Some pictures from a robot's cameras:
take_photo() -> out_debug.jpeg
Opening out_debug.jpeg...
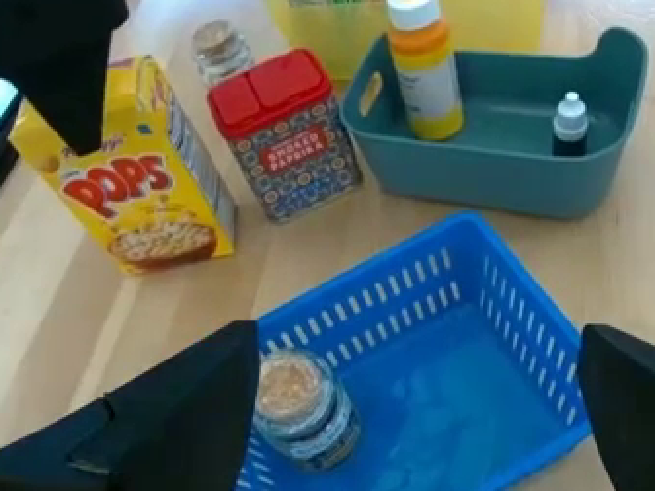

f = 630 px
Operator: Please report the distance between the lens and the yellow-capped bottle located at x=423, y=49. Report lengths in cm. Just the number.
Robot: 34.7
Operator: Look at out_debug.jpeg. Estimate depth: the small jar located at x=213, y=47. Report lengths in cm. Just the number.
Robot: 42.6
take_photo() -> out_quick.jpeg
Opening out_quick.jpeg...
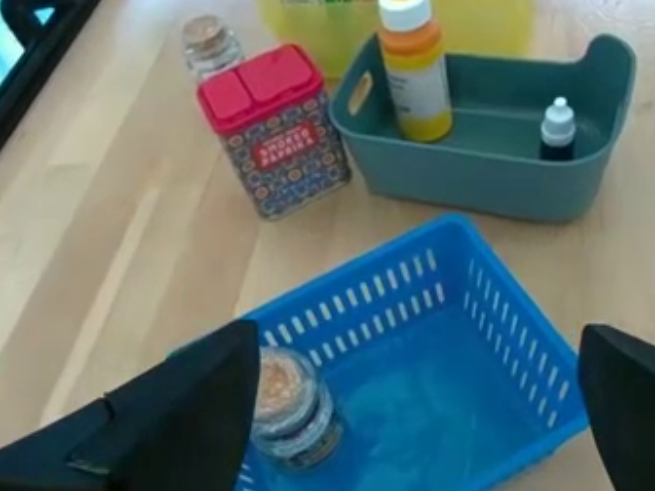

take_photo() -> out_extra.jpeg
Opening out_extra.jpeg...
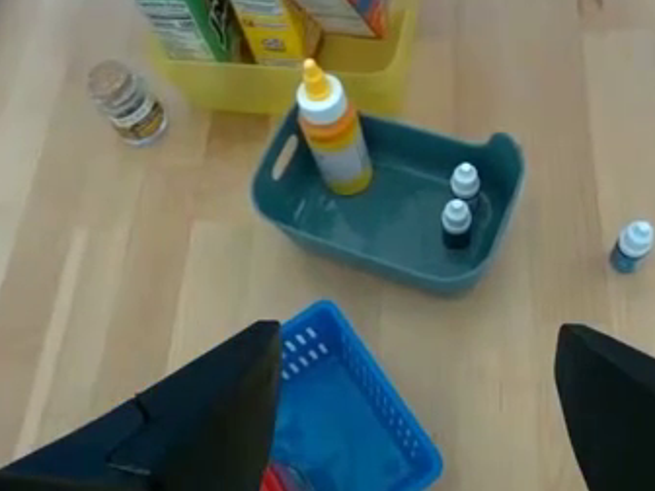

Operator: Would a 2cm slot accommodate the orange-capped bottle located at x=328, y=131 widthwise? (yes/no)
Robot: No.
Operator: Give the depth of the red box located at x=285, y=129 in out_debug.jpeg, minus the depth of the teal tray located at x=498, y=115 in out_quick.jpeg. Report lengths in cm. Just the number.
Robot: -5.7
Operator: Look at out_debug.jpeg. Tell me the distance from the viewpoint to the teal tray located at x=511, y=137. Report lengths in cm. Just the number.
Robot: 38.7
